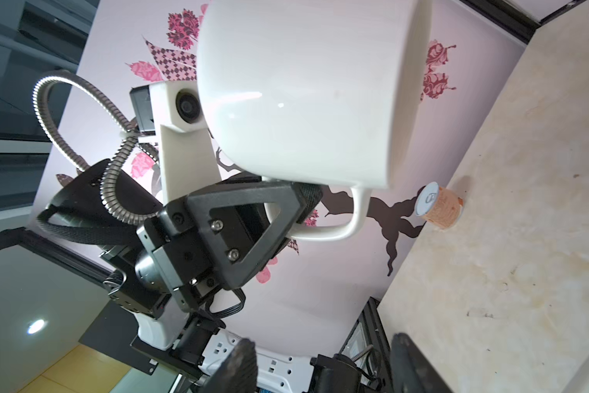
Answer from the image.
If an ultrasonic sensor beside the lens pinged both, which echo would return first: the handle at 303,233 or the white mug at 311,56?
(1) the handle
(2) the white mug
2
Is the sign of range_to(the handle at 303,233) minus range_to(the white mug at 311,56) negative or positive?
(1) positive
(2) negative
1
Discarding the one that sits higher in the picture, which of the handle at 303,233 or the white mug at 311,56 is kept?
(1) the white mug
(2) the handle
2
